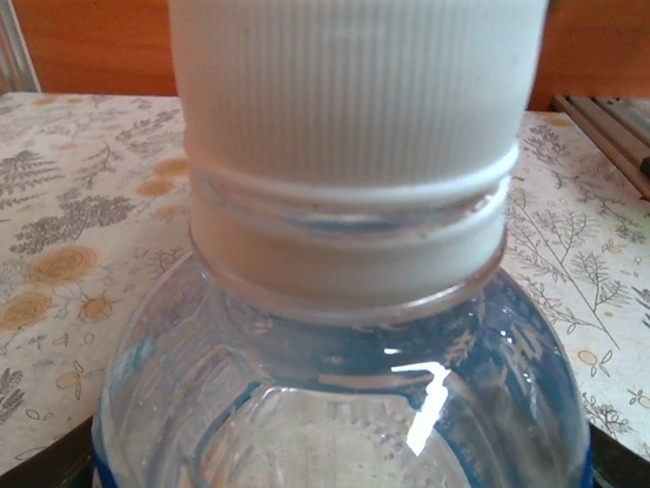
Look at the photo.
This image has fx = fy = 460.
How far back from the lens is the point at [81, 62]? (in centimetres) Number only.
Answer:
62.1
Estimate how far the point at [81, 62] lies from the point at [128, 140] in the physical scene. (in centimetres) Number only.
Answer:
26.8
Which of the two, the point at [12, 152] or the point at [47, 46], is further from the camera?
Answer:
point at [47, 46]
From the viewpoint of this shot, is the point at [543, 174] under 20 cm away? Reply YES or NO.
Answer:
NO
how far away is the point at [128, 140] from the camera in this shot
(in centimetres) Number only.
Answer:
44.9
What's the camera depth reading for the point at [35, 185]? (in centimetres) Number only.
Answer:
36.8
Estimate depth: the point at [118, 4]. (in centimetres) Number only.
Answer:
56.9
